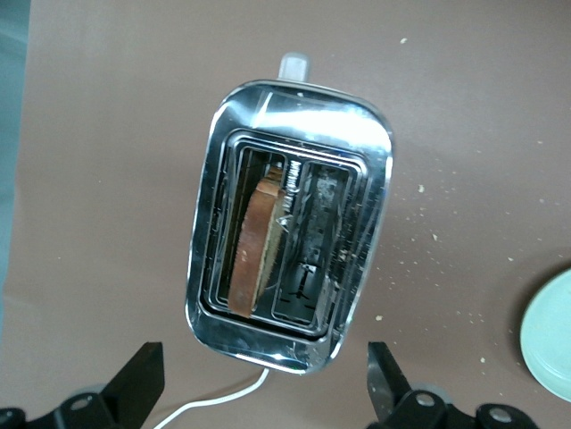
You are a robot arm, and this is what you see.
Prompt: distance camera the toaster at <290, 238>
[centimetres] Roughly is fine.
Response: around 30 cm

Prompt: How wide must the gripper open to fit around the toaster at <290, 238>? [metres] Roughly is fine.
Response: around 0.15 m

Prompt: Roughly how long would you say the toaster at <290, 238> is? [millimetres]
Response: around 242 mm

